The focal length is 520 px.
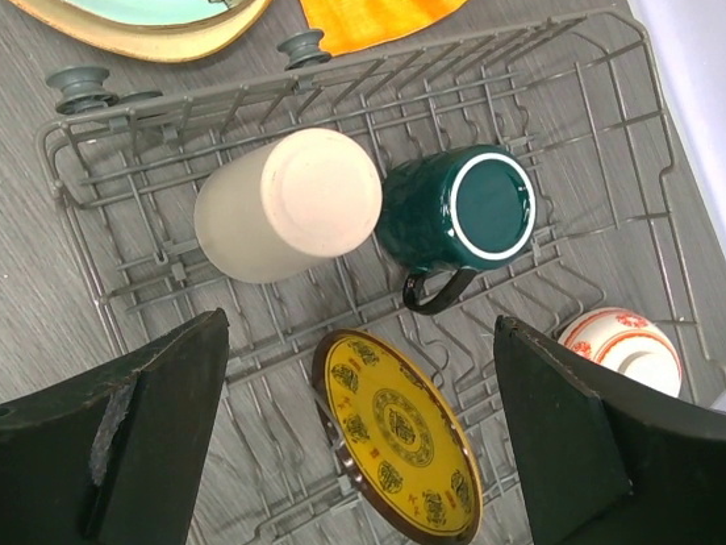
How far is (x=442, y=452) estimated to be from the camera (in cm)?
30.1

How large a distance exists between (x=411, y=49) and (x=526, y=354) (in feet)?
0.812

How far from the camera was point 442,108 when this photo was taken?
0.421 metres

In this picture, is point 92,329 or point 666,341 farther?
point 666,341

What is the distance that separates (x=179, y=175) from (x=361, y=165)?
15.8 centimetres

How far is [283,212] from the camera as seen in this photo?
0.763 ft

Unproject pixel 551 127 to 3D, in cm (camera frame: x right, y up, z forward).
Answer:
(17.6, 13.5, 47.3)

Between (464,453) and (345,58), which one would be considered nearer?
(464,453)

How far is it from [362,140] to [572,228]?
225 millimetres

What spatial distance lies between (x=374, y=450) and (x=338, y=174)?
0.702ft

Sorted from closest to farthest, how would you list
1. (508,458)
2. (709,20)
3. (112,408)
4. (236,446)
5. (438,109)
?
1. (112,408)
2. (236,446)
3. (438,109)
4. (508,458)
5. (709,20)

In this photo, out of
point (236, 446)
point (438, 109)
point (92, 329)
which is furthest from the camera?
point (438, 109)

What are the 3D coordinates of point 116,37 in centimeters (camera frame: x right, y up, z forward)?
(-14.6, 13.9, 30.2)

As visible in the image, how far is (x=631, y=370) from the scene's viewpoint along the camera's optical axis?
16.16 inches

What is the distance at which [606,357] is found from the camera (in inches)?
16.55

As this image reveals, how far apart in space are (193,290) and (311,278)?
8.3 centimetres

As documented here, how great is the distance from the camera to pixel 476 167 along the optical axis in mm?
324

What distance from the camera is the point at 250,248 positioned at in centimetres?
26.4

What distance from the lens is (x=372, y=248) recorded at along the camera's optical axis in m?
0.402

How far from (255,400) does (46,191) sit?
0.620ft

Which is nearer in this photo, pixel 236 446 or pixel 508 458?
pixel 236 446

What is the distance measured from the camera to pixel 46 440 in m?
0.068

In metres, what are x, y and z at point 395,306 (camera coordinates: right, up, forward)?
(0.026, -0.026, 0.408)
